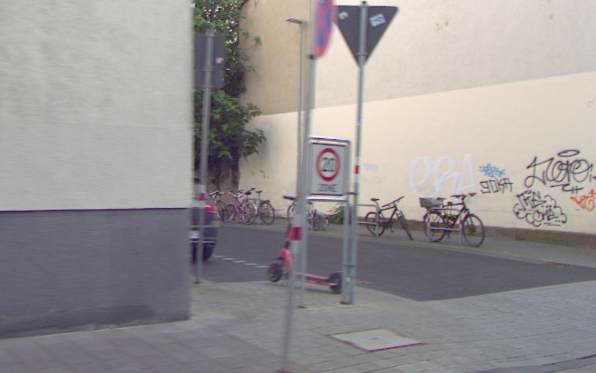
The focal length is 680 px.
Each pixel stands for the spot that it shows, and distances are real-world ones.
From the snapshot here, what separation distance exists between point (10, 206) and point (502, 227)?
553 inches

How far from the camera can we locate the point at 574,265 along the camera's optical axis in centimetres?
1290

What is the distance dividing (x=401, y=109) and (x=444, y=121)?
4.76 feet

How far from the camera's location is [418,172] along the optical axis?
769 inches

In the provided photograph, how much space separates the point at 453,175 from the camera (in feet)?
61.5

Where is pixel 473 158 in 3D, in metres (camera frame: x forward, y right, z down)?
(18.29, 4.30, -0.67)

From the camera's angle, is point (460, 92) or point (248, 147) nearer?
point (460, 92)

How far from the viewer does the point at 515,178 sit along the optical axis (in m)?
17.5

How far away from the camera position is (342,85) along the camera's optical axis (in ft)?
70.5

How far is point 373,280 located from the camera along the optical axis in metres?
9.93

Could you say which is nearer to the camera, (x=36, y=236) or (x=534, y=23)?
(x=36, y=236)

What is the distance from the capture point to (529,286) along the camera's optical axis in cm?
1060

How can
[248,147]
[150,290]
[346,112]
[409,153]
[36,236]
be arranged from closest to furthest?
[36,236], [150,290], [409,153], [346,112], [248,147]

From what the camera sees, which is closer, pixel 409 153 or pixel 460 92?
pixel 460 92

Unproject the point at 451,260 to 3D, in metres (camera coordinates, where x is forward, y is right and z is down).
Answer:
(12.44, 2.54, 1.21)

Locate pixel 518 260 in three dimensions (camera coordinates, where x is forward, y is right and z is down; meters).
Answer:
(12.83, 3.74, 1.24)

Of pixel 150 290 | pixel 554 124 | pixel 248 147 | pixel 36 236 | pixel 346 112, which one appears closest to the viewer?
pixel 36 236

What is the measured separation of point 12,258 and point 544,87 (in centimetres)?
1411

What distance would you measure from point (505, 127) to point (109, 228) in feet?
43.5

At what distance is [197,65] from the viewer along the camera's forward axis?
879cm

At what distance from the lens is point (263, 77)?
24.3m

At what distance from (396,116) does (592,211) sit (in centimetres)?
576

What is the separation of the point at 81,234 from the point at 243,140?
17843 millimetres
